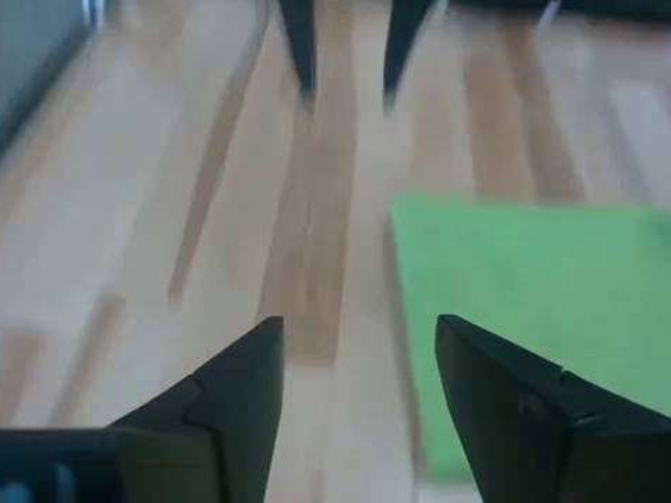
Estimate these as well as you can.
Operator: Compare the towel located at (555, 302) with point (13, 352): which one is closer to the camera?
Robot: Point (13, 352) sits closer.
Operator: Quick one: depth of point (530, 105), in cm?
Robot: Looks like 40.6cm.
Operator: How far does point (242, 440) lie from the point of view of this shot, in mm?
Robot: It's 66mm away.
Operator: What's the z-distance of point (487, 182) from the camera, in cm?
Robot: 34.5cm.
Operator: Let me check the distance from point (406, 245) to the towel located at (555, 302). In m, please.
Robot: Roughly 0.099m in a straight line.
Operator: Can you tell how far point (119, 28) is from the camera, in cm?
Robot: It's 42.8cm away.
